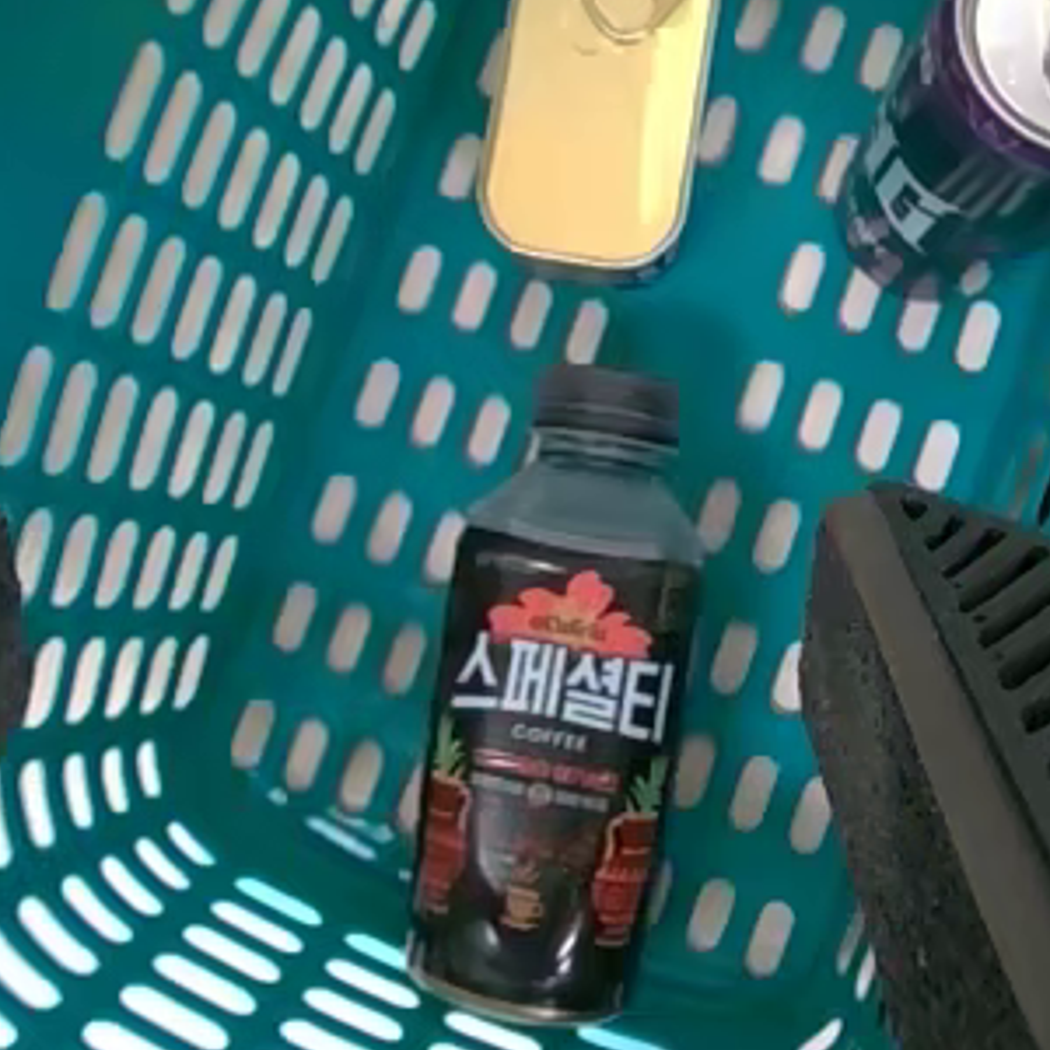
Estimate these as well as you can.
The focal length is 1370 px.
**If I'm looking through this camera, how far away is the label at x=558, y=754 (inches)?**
Looks like 13.1 in.

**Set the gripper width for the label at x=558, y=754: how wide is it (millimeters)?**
Close to 60 mm.

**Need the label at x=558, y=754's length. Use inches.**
Around 4.4 in long.

